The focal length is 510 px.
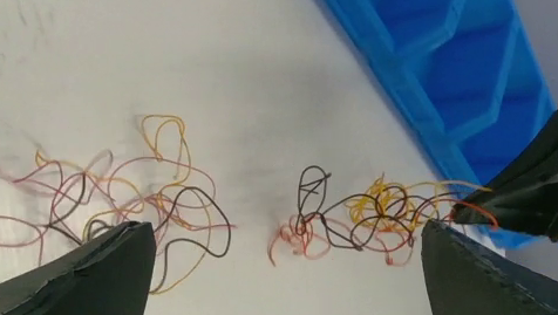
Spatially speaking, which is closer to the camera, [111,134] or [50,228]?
[50,228]

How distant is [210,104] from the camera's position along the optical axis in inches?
19.27

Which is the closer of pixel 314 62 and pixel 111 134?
pixel 111 134

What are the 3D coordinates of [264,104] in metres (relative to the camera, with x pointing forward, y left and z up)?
(0.543, 0.016, 0.056)

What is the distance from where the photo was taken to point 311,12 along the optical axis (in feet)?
2.01

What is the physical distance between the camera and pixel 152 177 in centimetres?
43.9

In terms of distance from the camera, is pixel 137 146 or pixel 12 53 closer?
pixel 12 53

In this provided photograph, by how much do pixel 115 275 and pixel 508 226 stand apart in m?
0.41

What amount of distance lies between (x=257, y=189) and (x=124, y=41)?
0.19 m

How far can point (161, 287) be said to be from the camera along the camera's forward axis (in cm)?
43.5

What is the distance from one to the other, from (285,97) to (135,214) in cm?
22.4

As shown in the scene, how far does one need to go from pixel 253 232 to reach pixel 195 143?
0.369ft

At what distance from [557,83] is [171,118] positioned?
2.508 ft

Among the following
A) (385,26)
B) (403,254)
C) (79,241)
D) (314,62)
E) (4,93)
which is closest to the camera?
(4,93)

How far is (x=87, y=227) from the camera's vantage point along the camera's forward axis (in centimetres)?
39.2

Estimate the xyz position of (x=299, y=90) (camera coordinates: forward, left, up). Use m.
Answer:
(0.585, -0.023, 0.077)

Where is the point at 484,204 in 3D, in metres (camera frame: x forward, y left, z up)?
(0.432, -0.177, -0.040)

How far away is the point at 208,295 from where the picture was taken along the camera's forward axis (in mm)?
470

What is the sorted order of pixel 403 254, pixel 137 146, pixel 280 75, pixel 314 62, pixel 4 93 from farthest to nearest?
pixel 403 254
pixel 314 62
pixel 280 75
pixel 137 146
pixel 4 93

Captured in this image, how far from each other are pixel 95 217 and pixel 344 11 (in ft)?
1.17

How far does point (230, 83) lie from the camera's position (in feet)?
1.67

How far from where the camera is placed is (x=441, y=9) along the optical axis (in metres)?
0.62

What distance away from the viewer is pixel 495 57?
0.74 meters
